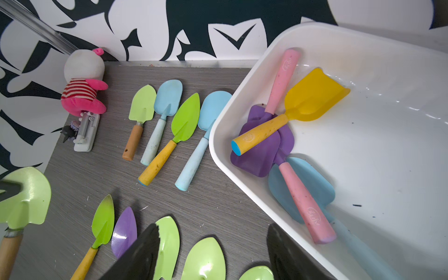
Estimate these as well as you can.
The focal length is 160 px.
Q: From the camera's view, to which side is the gripper displaced from the yellow shovel at (312, 96), right or left?
A: left
Q: Which side of the photo is the yellow shovel at (312, 96) on, right or left?
A: right
Q: Reading the image from its top edge downward, does the blue shovel at (315, 184) come before the yellow shovel at (312, 96)?
A: no
